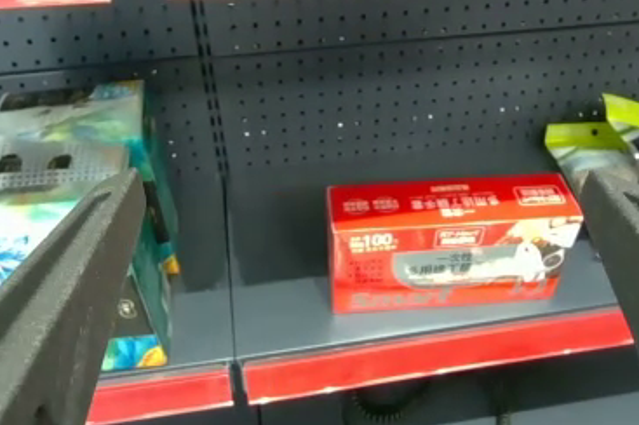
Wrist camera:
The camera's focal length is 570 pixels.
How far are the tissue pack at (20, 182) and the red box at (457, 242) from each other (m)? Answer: About 0.379 meters.
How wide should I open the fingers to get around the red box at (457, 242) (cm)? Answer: Something like 13.2 centimeters.
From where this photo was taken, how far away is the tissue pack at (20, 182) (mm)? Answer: The camera is 447 millimeters from the tissue pack at (20, 182).
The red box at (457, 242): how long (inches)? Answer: I'd guess 9.3 inches.
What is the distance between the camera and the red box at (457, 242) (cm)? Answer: 54.2 centimeters.
